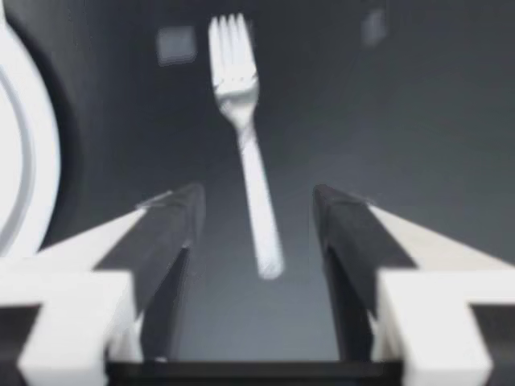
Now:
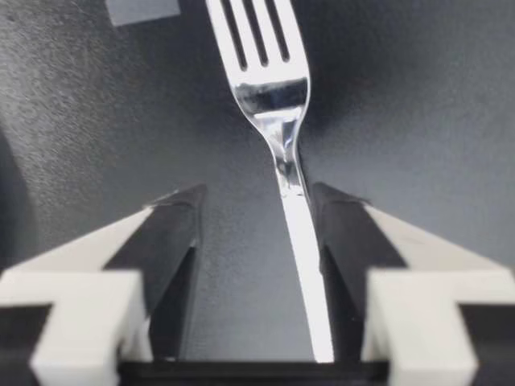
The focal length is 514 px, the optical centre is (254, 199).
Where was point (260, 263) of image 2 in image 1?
[231, 190]
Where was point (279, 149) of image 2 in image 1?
[246, 116]
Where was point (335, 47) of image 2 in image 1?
[273, 67]
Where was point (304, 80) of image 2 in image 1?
[260, 78]
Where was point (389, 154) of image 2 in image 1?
[300, 124]
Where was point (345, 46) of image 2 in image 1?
[278, 66]
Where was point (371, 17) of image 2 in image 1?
[289, 53]
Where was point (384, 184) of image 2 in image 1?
[298, 141]
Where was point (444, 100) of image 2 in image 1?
[325, 96]
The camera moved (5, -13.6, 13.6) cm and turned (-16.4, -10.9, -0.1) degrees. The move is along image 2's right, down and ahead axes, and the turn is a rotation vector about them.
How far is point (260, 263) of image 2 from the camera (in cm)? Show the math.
Same point in image 1: (231, 190)
Lens distortion: small
Without the rotation = (231, 190) rotated by (16.4, 10.9, 0.1) degrees = (331, 37)
Parallax in y = 37 - 263 = -226 px
Pixels from centre = 37 - 199 = -162 px
Depth = (focal length · move down - pixels from centre · move ahead) / parallax = (514 · (-13.6) - (-162) · 13.6) / (-226) = (-6990.4 - (-2203.2)) / (-226) = -4787.2 / (-226) = 21.2 cm
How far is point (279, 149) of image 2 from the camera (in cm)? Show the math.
Same point in image 1: (246, 116)
Lens distortion: small
Without the rotation = (246, 116) rotated by (16.4, 10.9, 0.1) degrees = (350, -50)
Parallax in y = -50 - 149 = -199 px
Pixels from centre = -50 - 199 = -249 px
Depth = (focal length · move down - pixels from centre · move ahead) / parallax = (514 · (-13.6) - (-249) · 13.6) / (-199) = (-6990.4 - (-3386.4)) / (-199) = -3604 / (-199) = 18.1 cm
